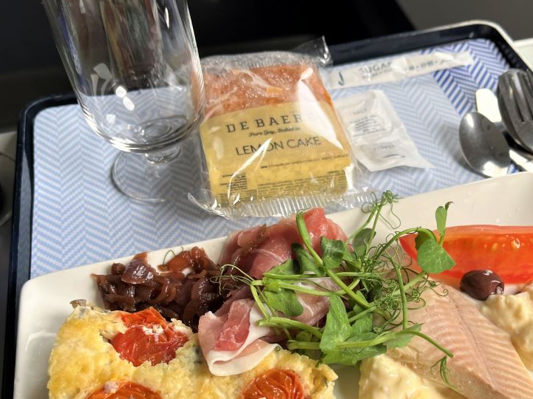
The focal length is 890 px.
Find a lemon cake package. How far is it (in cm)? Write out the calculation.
Location: (273, 137)
Opposite edges: (239, 55), (304, 207)
Apparent size = sqrt((304 - 239)^2 + (207 - 55)^2) = 165 px
Physical size: about 7.8 cm
Depth = focal length * physical size / apparent size = 890 * 7.8 / 165 = 42.1 cm
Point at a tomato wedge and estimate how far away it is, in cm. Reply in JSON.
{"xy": [505, 250], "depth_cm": 36.3}
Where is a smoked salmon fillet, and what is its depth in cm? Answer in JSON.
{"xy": [473, 357], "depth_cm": 32.9}
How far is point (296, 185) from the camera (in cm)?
41.1
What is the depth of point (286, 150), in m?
0.412
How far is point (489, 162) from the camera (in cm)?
43.9
